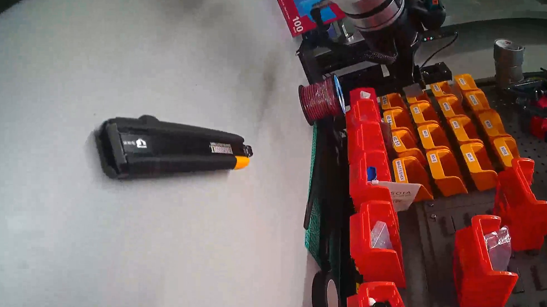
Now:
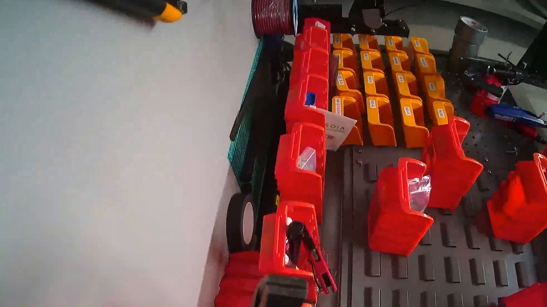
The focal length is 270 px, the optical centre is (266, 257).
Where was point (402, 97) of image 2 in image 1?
[462, 143]
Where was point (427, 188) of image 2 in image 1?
[506, 239]
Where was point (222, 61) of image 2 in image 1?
[286, 166]
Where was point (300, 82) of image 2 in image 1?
[358, 160]
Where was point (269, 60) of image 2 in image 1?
[324, 136]
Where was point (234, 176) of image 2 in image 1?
[313, 258]
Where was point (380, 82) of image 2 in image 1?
[436, 132]
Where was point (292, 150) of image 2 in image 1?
[363, 231]
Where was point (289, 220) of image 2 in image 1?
[371, 301]
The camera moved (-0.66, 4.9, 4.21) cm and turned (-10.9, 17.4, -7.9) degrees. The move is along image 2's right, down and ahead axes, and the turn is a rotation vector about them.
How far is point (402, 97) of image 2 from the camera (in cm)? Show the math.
Match in image 1: (462, 143)
Lens distortion: too large to triangulate
Estimated depth ~ 56.2 cm
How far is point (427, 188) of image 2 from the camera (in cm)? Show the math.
Match in image 1: (506, 239)
Lens distortion: too large to triangulate
Estimated depth ~ 42.0 cm
